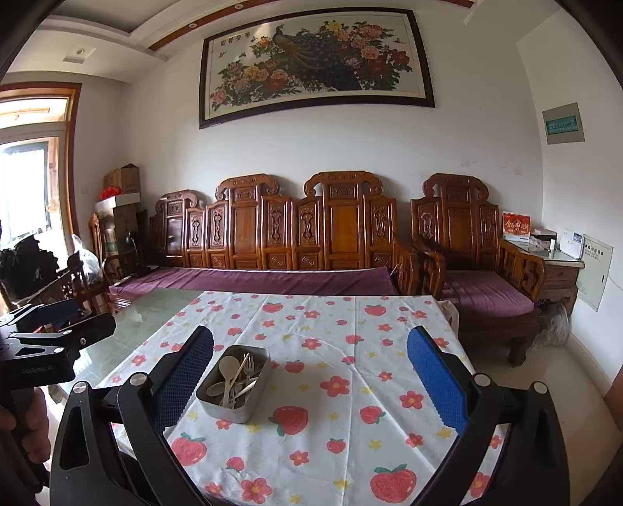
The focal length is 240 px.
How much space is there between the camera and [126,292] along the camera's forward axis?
4.447 ft

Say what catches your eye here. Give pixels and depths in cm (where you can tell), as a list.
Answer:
- utensils (236, 380): 50.8 cm
- tin (230, 407)
- cloth (351, 350): 63.1 cm

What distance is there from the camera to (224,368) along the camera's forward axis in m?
0.525

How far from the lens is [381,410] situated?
0.421m

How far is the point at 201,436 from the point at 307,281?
3.589 ft

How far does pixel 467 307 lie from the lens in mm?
921

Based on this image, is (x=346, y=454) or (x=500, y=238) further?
(x=500, y=238)

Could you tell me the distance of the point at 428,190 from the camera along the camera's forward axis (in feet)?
4.663

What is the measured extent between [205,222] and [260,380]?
1.578 m

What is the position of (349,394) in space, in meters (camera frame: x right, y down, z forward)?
(0.089, 0.297, 0.477)

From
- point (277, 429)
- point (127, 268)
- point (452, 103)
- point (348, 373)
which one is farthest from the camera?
point (127, 268)

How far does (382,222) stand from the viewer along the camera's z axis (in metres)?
1.502

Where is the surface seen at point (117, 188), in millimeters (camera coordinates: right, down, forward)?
(-1805, -694, 1623)

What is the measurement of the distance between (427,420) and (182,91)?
2.602 m

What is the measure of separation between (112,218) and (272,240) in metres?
1.493

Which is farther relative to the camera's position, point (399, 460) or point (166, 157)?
point (166, 157)

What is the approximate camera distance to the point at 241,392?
46.5cm

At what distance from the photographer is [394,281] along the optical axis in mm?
1337
